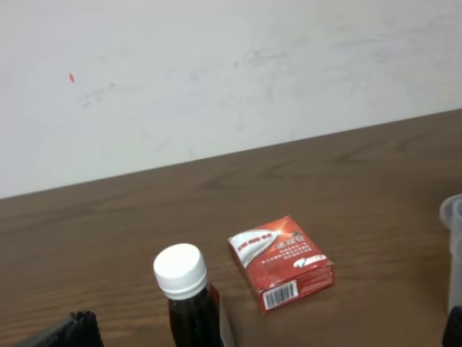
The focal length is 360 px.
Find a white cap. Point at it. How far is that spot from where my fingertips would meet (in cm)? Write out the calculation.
Where the fingertips would meet: at (259, 327), depth ~ 9.5 cm
White cap: at (179, 265), depth ~ 22.0 cm
Ahead = object depth - fingertip depth = 22.0 - 9.5 = 12.5 cm
Right of the fingertips ~ -5.0 cm
Down from the fingertips ~ 0.7 cm
Distance = sqrt(ahead**2 + right**2 + down**2) = sqrt(12.5**2 + (-5.0)**2 + 0.7**2) = 13.5 cm
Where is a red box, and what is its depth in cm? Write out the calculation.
Location: (284, 264)
Edges: (246, 276), (314, 246)
Size in pixels = sqrt((314 - 246)**2 + (276 - 246)**2) = 74 px
Real size ~ 6.7 cm
Distance = focal length * real size / size in pixels = 360 * 6.7 / 74 = 32.6 cm
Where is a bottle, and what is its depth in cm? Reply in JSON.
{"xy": [205, 339], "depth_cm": 23.3}
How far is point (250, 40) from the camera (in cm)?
53.2
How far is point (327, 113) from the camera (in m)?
0.603
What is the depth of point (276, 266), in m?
0.316
